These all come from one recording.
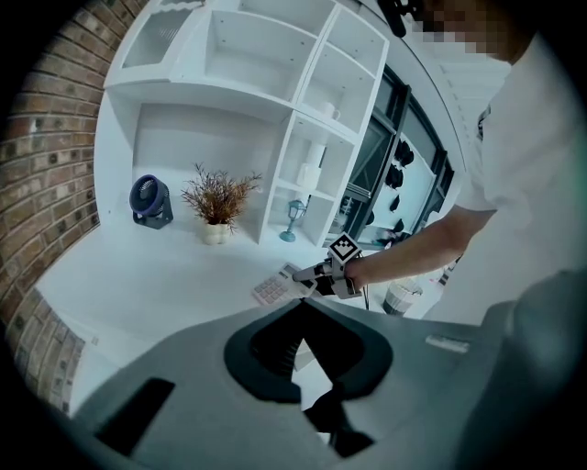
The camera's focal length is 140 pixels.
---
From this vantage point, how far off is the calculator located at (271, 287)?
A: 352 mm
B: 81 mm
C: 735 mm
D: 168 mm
A
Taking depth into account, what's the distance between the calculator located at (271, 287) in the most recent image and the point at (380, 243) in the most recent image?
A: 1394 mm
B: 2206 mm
B
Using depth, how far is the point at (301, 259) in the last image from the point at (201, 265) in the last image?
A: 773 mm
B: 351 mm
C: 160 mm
B
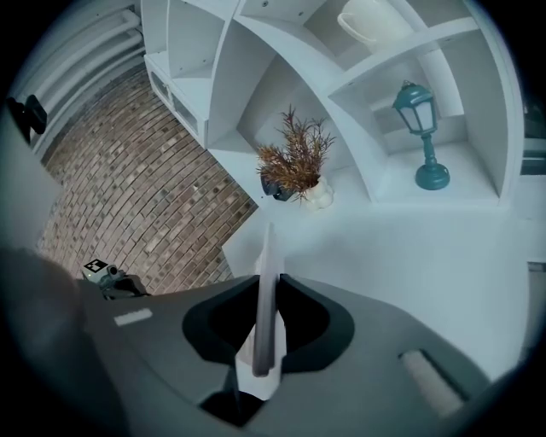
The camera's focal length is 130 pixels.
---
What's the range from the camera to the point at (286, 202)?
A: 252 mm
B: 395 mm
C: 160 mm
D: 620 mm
D
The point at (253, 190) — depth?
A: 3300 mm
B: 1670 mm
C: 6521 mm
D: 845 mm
D
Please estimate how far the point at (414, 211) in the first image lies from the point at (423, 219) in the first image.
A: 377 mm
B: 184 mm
A
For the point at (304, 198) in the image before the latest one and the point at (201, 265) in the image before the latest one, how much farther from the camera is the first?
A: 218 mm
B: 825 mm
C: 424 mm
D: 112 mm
C
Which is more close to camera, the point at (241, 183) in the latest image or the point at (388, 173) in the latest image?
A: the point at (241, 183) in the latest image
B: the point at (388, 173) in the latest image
B
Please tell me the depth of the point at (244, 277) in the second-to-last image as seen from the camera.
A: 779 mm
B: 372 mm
B
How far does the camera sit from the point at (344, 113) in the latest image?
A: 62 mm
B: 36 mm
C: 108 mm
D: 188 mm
D
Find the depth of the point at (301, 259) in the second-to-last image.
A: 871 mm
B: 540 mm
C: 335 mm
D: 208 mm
B
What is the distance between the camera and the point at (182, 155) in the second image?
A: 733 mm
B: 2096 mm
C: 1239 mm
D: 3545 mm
A
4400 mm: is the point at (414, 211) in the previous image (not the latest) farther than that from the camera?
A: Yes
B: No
B
